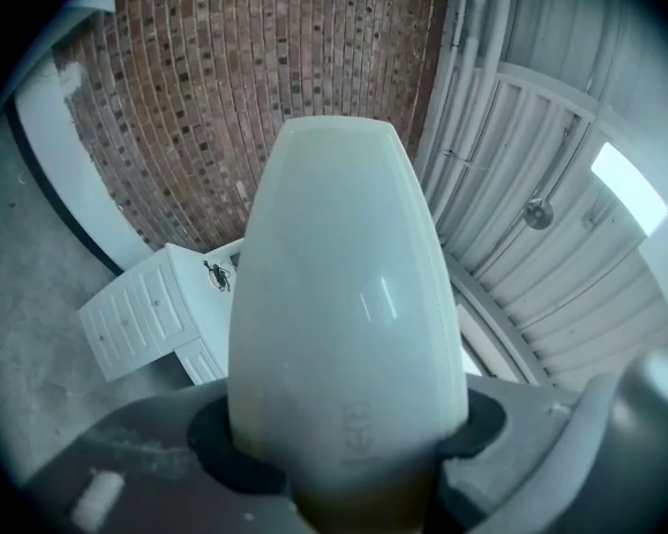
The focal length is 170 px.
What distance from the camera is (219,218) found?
99.8 centimetres

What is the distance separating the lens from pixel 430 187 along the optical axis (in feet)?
4.17

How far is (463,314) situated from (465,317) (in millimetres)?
44

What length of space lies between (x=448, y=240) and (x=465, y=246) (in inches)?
8.54

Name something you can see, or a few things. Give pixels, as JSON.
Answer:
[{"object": "board", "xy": [344, 314]}]

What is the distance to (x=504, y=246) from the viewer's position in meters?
1.12

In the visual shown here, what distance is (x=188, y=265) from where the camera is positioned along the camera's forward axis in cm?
64.5

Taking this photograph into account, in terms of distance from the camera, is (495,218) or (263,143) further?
(495,218)

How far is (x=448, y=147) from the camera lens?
3.280 feet

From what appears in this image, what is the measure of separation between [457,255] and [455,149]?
3.742 feet

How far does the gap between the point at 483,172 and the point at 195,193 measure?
2114mm

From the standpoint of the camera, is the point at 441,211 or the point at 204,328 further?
the point at 441,211

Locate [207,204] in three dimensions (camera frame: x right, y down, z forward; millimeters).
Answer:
(-758, -375, 898)

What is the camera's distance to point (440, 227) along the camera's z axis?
5.795 feet

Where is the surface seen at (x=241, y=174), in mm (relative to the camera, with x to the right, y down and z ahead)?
(-534, -532, 887)

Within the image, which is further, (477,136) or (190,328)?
(477,136)

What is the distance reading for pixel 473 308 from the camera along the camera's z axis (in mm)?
1439

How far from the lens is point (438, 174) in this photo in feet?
3.82
